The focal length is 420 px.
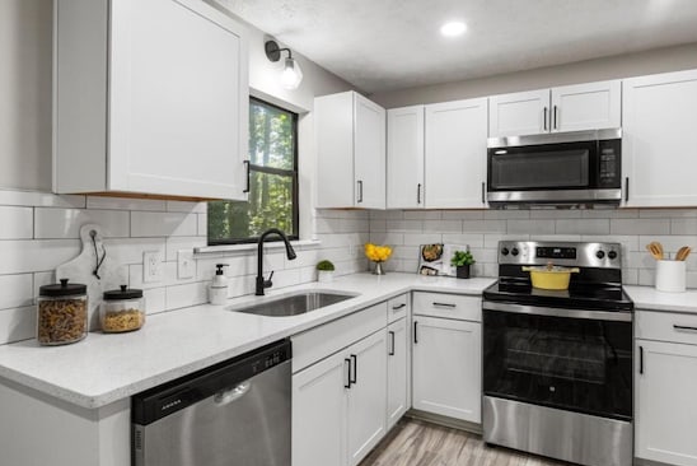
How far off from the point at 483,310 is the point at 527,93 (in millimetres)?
1429

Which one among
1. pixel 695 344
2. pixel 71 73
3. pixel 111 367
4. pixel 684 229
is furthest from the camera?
pixel 684 229

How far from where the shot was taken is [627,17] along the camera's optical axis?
2.23 m

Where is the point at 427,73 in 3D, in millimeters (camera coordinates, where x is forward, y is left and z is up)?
(3149, -598, 1196)

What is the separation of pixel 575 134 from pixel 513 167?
396 mm

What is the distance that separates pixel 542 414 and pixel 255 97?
2.47 m

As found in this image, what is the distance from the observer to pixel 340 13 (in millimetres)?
2273

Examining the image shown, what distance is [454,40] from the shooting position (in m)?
2.59

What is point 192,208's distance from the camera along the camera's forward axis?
2.08 m

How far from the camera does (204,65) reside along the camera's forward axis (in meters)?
1.70

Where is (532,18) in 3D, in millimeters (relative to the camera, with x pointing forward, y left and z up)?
(2286, -1011, 1178)

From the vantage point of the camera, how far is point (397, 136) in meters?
3.21

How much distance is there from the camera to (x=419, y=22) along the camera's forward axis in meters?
2.36

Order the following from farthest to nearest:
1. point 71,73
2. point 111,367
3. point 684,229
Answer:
point 684,229 → point 71,73 → point 111,367

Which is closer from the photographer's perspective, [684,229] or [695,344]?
[695,344]

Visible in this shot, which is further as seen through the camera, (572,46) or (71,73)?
(572,46)

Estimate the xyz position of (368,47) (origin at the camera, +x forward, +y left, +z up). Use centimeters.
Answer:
(272, -13, 119)

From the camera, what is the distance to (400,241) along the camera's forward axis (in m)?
3.52

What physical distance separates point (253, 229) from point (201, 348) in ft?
4.25

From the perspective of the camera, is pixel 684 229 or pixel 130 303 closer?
pixel 130 303

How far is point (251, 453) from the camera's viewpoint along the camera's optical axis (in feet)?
4.77

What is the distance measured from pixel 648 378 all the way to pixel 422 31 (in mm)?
2262

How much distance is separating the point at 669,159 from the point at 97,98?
282 cm
